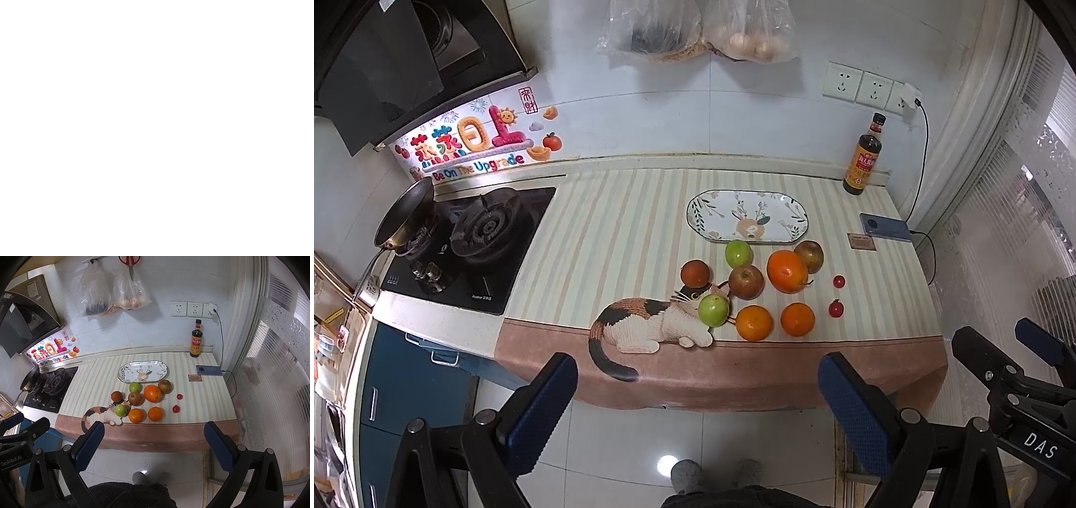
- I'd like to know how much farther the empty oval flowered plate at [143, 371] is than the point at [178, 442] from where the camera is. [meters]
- 0.233 metres
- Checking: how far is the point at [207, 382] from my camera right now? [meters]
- 0.599 metres
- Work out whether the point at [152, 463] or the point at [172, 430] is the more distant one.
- the point at [152, 463]
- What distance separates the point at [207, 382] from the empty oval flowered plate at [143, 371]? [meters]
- 0.359 metres
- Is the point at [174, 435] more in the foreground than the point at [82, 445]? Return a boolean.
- false
